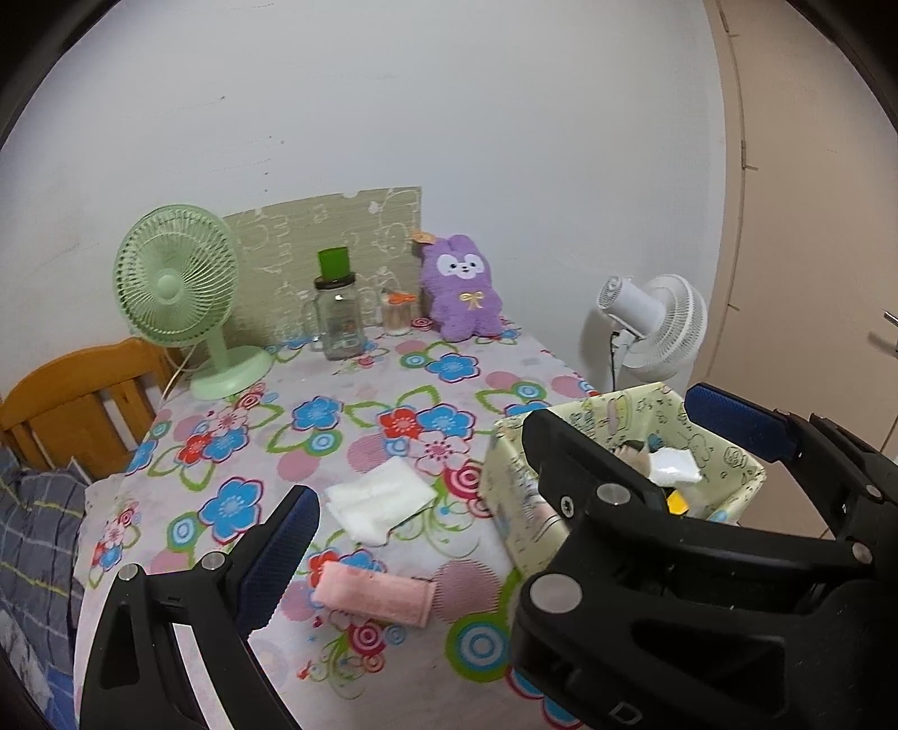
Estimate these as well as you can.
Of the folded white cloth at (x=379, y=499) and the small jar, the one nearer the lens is the folded white cloth.
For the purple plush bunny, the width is 12.3 centimetres.
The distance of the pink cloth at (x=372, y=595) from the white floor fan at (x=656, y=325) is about 79.2 centimetres.
